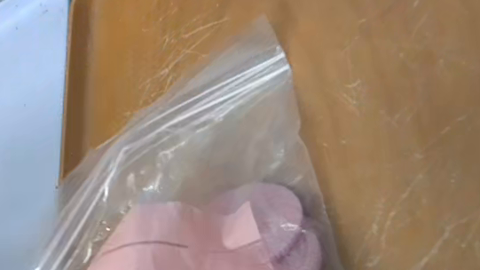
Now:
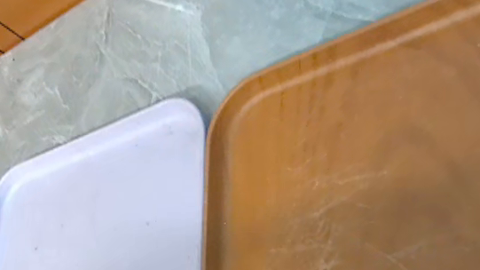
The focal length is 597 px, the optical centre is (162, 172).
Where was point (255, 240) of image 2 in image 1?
[114, 105]
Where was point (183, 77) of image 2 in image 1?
out of view
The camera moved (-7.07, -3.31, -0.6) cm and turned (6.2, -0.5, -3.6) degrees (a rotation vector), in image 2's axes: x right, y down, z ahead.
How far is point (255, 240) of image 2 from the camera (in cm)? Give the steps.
In image 1: (114, 105)
Lens distortion: small, but non-square pixels can throw off triangulation
Depth: about 31.6 cm
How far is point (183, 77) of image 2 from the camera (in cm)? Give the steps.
In image 1: out of view, so can't triangulate
Depth: about 40.7 cm
